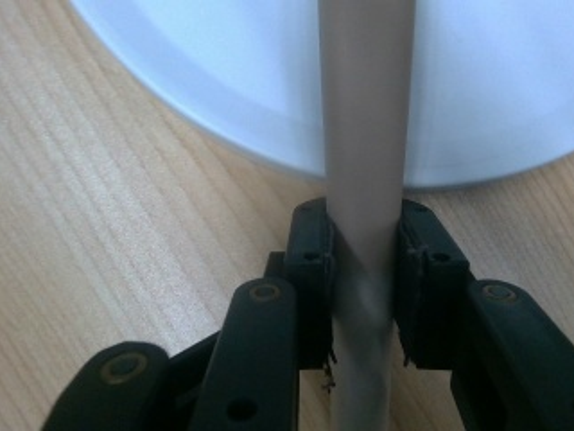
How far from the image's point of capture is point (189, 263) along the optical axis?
0.111 m

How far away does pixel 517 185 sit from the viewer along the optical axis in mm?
111

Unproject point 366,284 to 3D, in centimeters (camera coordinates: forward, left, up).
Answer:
(8.5, -1.8, -1.5)

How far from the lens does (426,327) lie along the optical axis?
7.5 centimetres

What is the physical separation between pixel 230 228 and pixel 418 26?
0.251ft

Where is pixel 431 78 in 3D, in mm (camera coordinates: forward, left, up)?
(103, -39, 37)

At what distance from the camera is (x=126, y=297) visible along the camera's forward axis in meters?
0.111

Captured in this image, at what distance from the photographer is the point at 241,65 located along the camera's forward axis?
0.338 feet

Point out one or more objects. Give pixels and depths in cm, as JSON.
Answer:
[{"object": "beige strip", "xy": [365, 108], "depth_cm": 6.9}]

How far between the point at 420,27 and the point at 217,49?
0.055 metres

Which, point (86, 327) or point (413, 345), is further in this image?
point (86, 327)

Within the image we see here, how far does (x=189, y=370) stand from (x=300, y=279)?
0.025m

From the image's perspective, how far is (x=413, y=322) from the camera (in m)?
0.076

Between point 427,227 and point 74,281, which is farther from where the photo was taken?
point 74,281

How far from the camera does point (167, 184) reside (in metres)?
0.112

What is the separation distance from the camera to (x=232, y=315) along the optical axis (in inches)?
2.61

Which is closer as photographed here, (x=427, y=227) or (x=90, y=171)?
(x=427, y=227)

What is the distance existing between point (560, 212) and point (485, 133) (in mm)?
38
